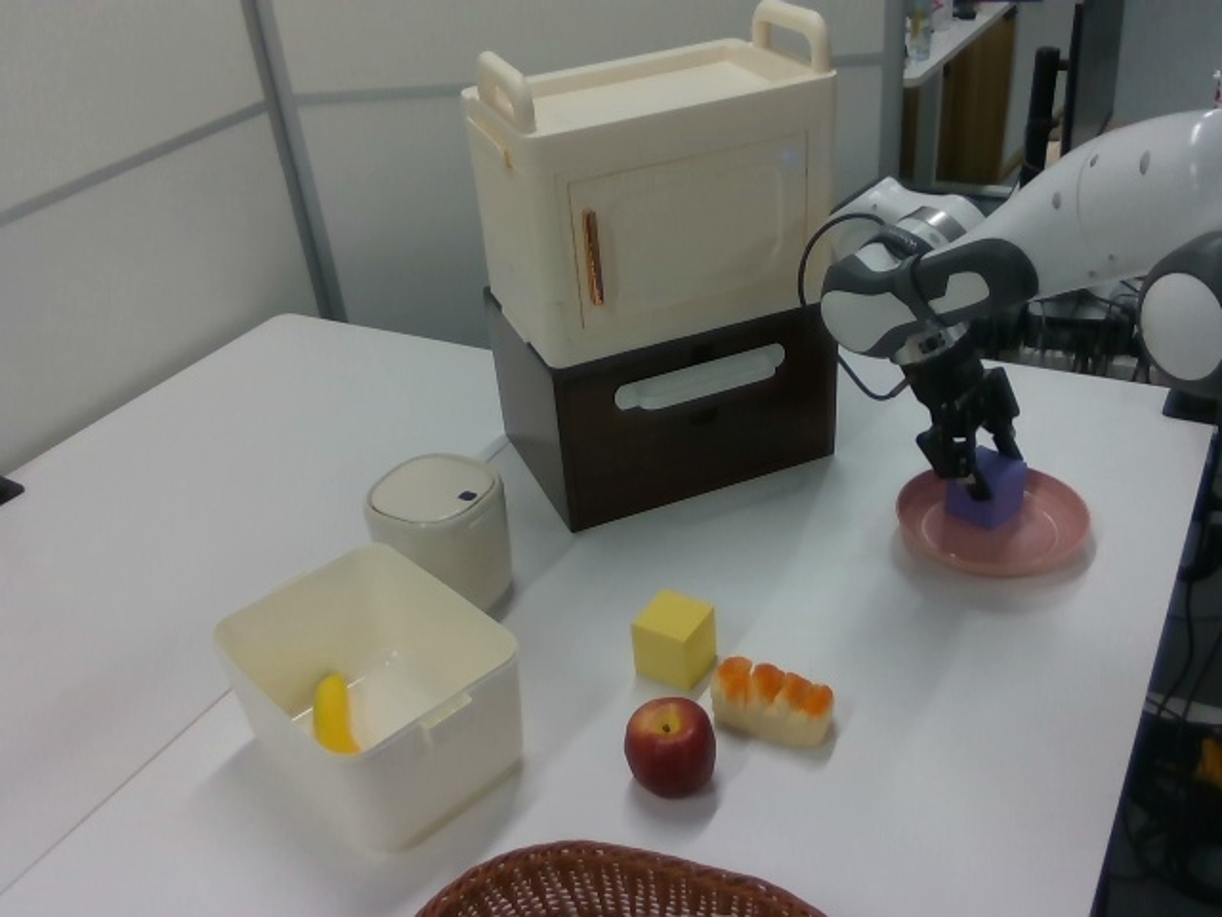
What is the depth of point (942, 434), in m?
1.204
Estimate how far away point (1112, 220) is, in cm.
81.6
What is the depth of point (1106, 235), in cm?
82.7
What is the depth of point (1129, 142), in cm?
80.9
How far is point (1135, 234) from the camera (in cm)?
80.6
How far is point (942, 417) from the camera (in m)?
1.214
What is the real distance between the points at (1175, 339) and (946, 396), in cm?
48.7
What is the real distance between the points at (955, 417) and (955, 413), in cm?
0.4
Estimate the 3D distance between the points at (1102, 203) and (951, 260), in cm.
13.8
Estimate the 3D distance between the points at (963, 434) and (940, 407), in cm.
4.2
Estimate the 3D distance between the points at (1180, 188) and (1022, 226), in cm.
13.6
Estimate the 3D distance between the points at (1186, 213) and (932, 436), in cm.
45.8
